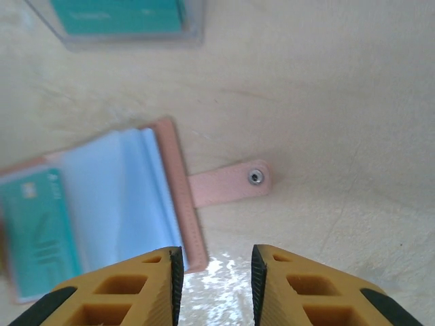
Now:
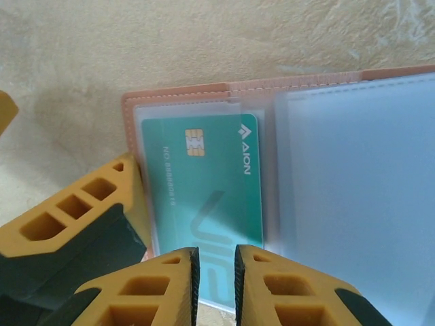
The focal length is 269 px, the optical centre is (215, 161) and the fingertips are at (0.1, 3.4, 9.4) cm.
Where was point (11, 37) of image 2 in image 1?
out of view
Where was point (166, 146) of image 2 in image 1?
[14, 196]
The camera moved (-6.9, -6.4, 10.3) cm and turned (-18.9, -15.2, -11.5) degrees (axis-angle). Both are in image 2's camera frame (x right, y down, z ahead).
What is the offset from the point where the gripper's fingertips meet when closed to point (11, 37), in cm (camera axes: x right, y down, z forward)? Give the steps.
In image 1: out of view, so can't triangulate
Depth by eye ≈ 15.8 cm
Right of the camera ≈ -12.1 cm
Down from the camera ≈ -7.4 cm
Offset = (right, down, depth) − fingertips = (-12.1, -7.4, 15.8) − (0.1, 3.4, 9.4) = (-12.2, -10.8, 6.4) cm
Between the fingers? no
